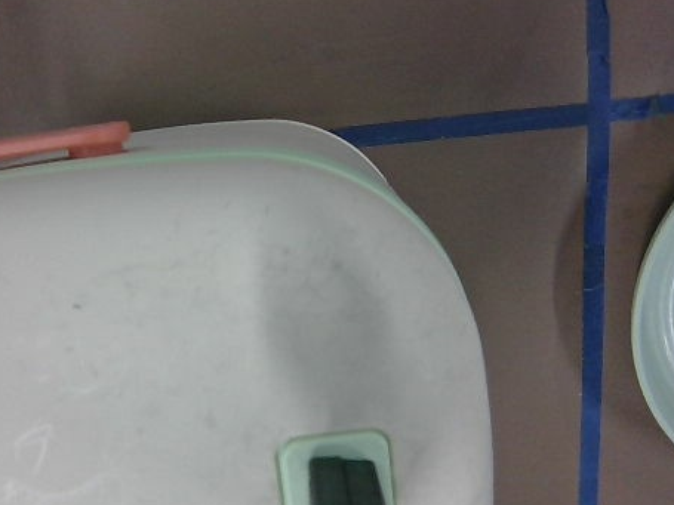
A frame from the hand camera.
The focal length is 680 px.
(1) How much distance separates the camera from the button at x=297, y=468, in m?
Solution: approx. 0.155m
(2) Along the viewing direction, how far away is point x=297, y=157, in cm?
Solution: approx. 16.0cm
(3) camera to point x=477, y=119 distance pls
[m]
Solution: approx. 0.316m
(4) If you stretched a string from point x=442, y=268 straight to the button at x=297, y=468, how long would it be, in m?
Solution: approx. 0.056m
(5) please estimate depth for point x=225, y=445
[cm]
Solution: approx. 15.2cm
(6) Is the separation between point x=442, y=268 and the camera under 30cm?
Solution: yep
